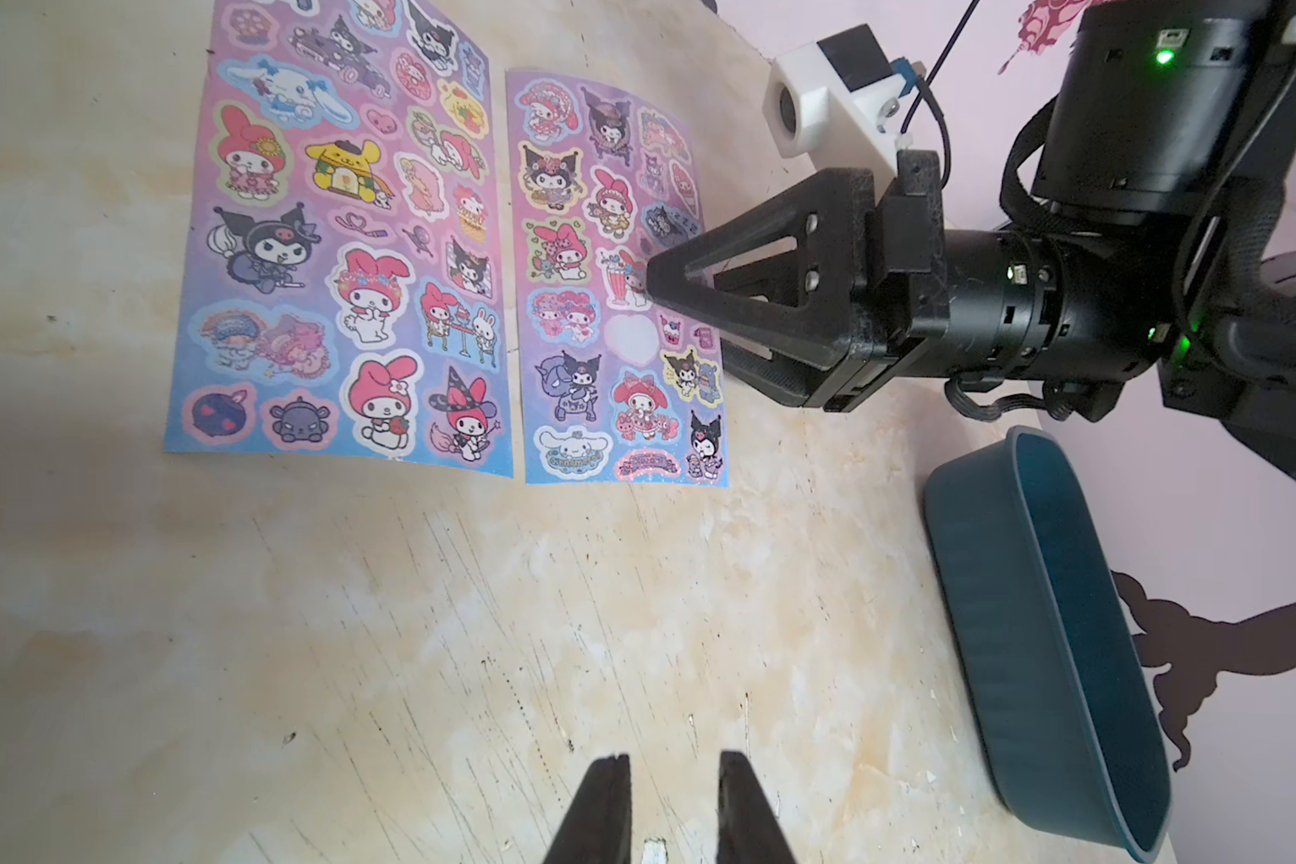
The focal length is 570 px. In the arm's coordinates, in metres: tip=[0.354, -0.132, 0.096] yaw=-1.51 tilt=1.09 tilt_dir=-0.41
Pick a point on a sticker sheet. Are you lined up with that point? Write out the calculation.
Sticker sheet: at (619, 363)
Spot straight below the gripper: (460, 776)
Error right in the picture ≈ 0.039 m
Error up in the picture ≈ 0.138 m
Picture right, in the arm's axes = (cos(yaw), sin(yaw)) = (cos(-1.51), sin(-1.51)) = (0.061, -0.998)
Picture up, in the arm's axes = (-sin(yaw), cos(yaw)) = (0.998, 0.061)
Move = error right * picture right + error up * picture up = 0.039 * (0.061, -0.998) + 0.138 * (0.998, 0.061) = (0.140, -0.031) m
New position = tip + move = (0.354, -0.132) + (0.140, -0.031) = (0.494, -0.163) m
Distance to move = sqrt(0.140^2 + (-0.031)^2) = 0.143 m
Lined up (within 0.02 m)? 0.143 >= 0.02, so no
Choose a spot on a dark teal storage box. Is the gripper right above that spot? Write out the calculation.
Dark teal storage box: at (1042, 634)
Spot straight below the gripper: (460, 776)
Error right in the picture ≈ 0.311 m
Error up in the picture ≈ 0.064 m
Picture right, in the arm's axes = (cos(yaw), sin(yaw)) = (cos(-1.51), sin(-1.51)) = (0.061, -0.998)
Picture up, in the arm's axes = (-sin(yaw), cos(yaw)) = (0.998, 0.061)
Move = error right * picture right + error up * picture up = 0.311 * (0.061, -0.998) + 0.064 * (0.998, 0.061) = (0.083, -0.306) m
New position = tip + move = (0.354, -0.132) + (0.083, -0.306) = (0.437, -0.438) m
Distance to move = sqrt(0.083^2 + (-0.306)^2) = 0.317 m
Lined up (within 0.02 m)? 0.317 >= 0.02, so no
